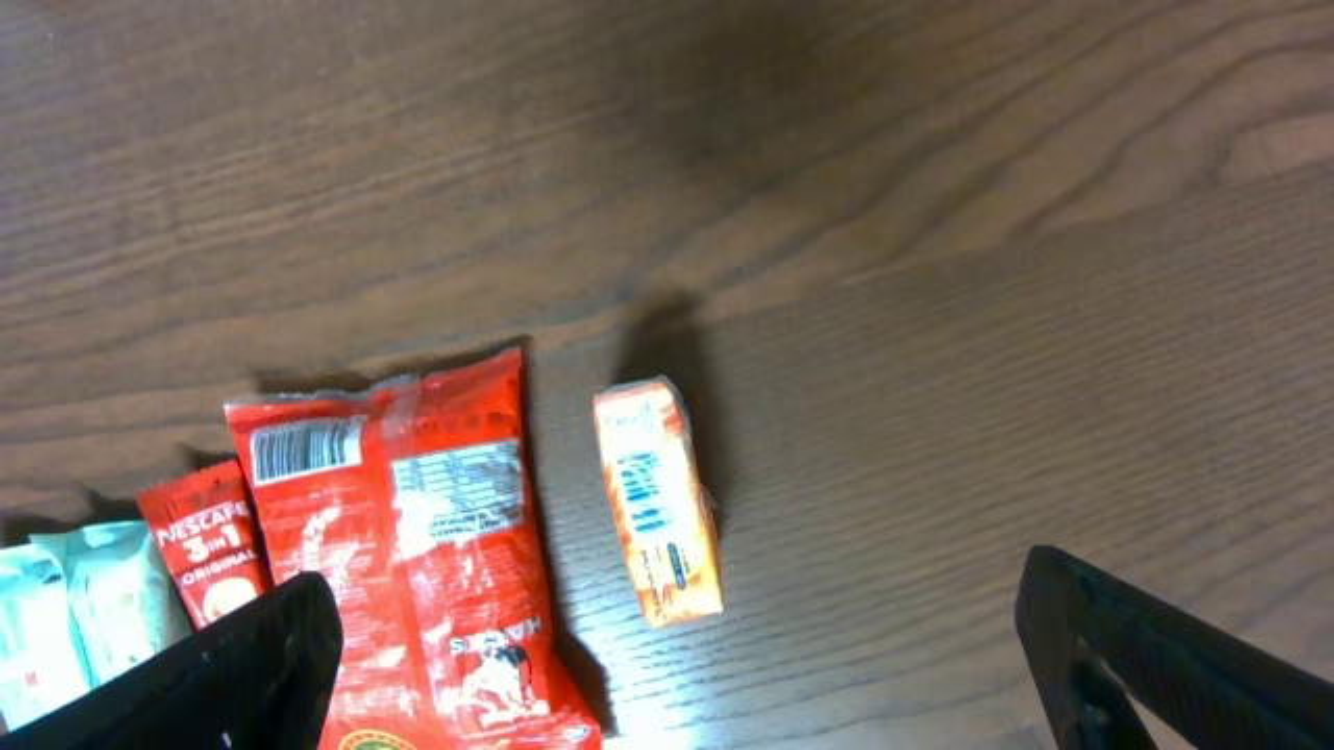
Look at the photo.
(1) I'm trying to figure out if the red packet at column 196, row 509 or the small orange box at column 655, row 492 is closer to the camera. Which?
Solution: small orange box
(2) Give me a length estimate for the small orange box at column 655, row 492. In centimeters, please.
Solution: 7.7
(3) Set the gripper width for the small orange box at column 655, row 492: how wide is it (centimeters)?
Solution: 2.9
